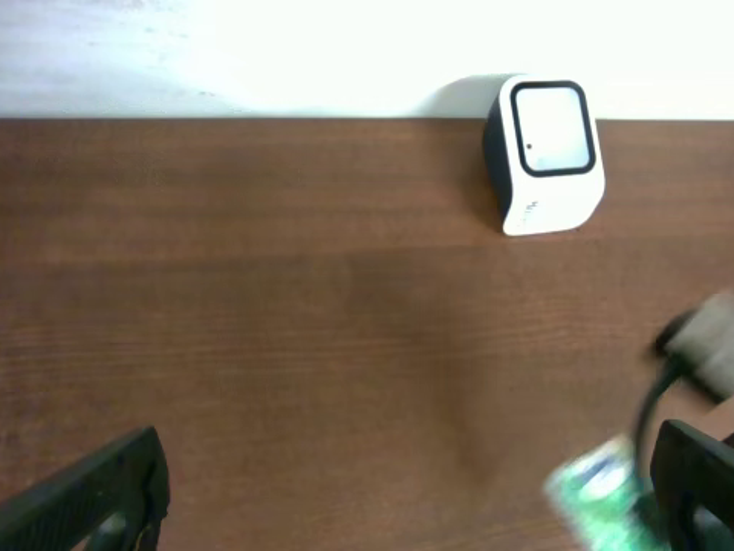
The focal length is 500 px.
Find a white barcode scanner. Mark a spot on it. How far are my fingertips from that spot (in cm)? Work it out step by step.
Where the fingertips would meet: pixel (409, 453), depth ≈ 9.5 cm
White barcode scanner: pixel (542, 152), depth ≈ 44.1 cm
Ahead = object depth - fingertip depth = 44.1 - 9.5 = 34.6 cm
Right of the fingertips ≈ 11.4 cm
Down from the fingertips ≈ -14.5 cm
Straight-line distance = sqrt(ahead^2 + right^2 + down^2) = sqrt(34.6^2 + 11.4^2 + (-14.5)^2) = 39.2 cm
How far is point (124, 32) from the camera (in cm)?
39.8
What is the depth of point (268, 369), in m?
0.395
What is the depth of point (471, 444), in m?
0.396
